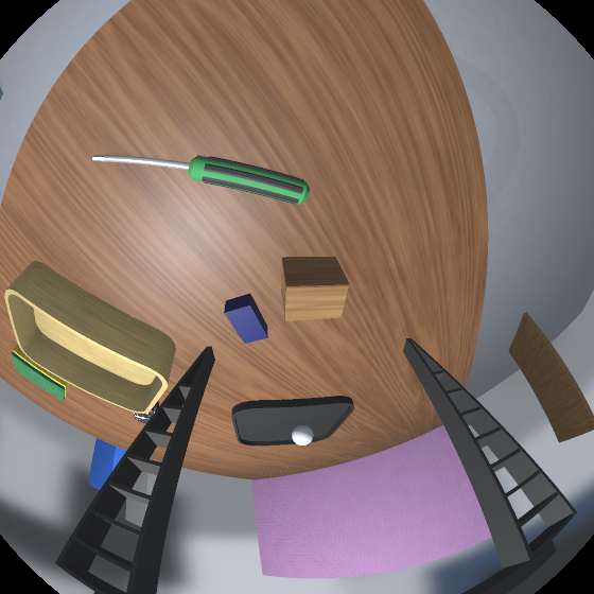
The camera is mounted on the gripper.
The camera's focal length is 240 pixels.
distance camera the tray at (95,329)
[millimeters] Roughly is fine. 150 mm.
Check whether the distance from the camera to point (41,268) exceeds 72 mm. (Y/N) Y.
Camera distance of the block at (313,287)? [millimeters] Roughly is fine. 146 mm.
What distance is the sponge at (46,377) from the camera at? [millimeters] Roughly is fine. 193 mm.
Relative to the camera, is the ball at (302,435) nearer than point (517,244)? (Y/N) Y.
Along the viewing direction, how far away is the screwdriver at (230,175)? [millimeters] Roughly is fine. 115 mm.
